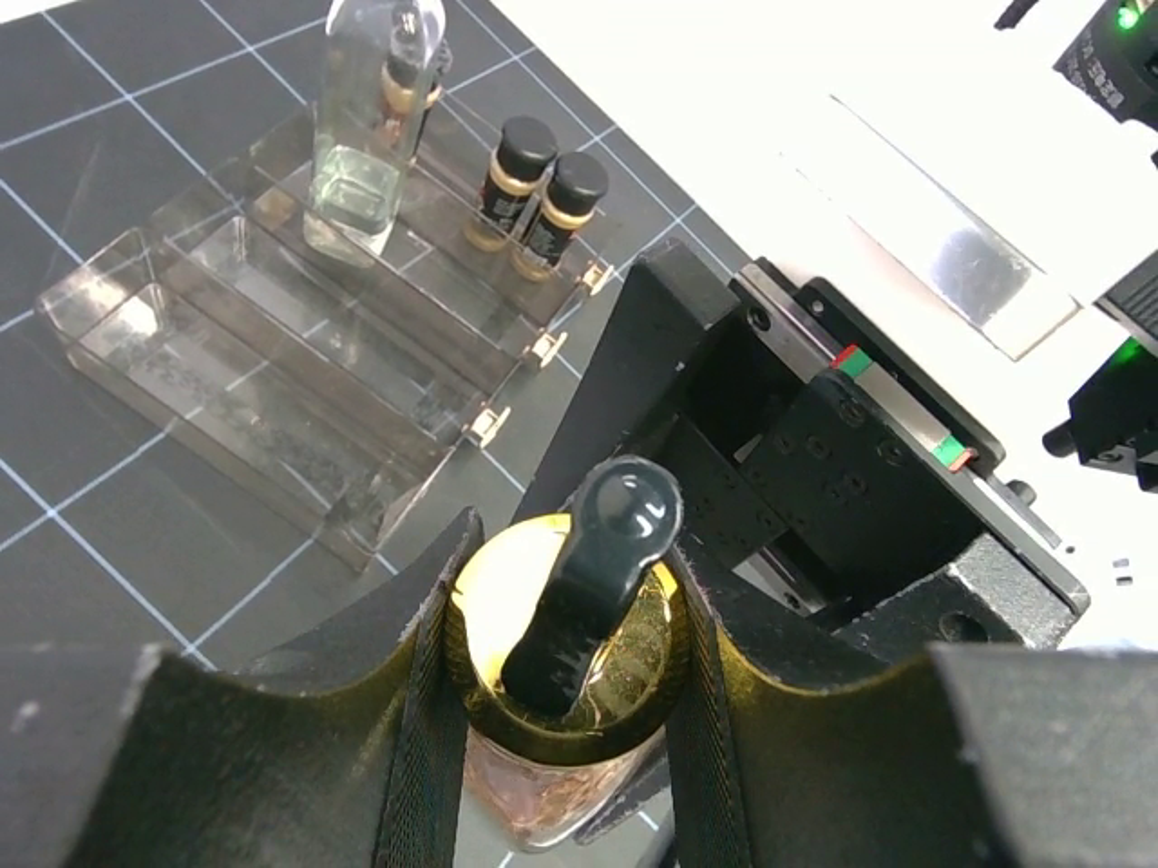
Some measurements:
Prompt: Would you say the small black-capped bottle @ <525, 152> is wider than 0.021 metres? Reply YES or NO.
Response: YES

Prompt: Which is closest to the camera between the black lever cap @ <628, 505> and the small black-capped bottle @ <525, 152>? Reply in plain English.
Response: Depth-wise, of the black lever cap @ <628, 505> and the small black-capped bottle @ <525, 152>, the nearer is the black lever cap.

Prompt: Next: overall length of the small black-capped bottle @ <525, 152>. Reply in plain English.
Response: The maximum extent of the small black-capped bottle @ <525, 152> is roughly 10.7 centimetres.

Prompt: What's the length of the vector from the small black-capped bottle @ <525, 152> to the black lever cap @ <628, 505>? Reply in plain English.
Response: From the small black-capped bottle @ <525, 152> to the black lever cap @ <628, 505> it is 44.7 centimetres.

